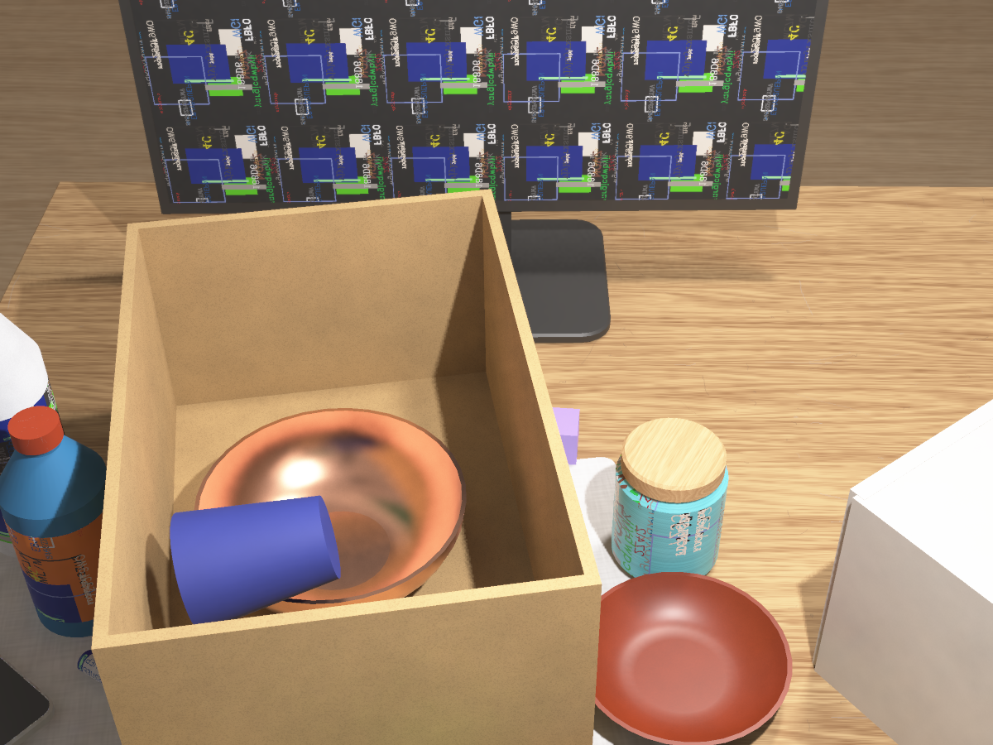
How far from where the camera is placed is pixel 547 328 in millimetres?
1136

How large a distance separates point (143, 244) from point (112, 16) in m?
2.564

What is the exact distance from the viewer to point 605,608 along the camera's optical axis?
89.5cm

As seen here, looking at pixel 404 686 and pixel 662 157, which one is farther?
pixel 662 157

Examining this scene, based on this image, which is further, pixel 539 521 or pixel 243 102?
pixel 243 102

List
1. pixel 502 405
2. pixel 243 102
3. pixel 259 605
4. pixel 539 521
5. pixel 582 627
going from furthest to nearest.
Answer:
1. pixel 243 102
2. pixel 502 405
3. pixel 539 521
4. pixel 259 605
5. pixel 582 627

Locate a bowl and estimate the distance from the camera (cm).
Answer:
(363, 491), 99.2 cm

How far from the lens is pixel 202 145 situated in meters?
1.107

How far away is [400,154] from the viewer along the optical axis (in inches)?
43.77

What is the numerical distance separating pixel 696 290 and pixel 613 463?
0.756 ft

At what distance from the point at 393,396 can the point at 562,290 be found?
18.7 centimetres

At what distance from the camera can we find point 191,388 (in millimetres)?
1068

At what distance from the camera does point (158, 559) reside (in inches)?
35.15

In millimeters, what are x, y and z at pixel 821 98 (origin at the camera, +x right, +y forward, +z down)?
(704, 2985, -593)

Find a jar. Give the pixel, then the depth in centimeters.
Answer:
(669, 498), 87.8 centimeters

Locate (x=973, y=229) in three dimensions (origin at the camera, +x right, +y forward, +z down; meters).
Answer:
(0.434, 1.254, -0.130)

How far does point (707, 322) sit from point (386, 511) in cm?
34.0

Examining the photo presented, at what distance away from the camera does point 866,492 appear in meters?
0.782

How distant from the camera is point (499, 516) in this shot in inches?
38.69
